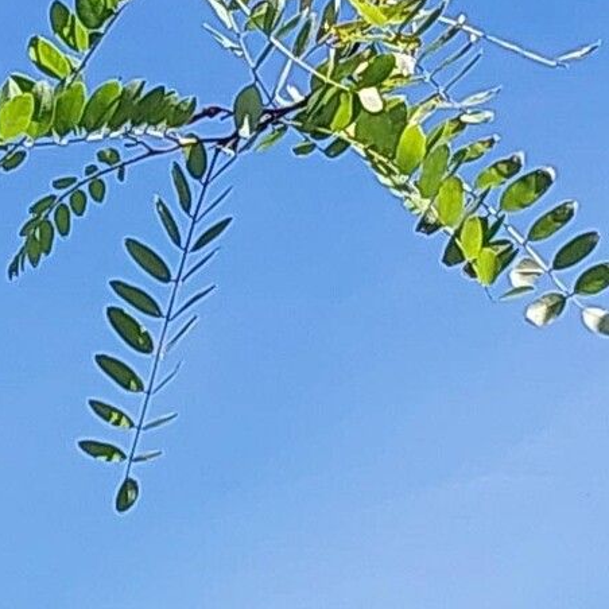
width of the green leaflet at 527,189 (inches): 0.6
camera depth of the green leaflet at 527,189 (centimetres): 134.3
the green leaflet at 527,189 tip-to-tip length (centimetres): 3.5
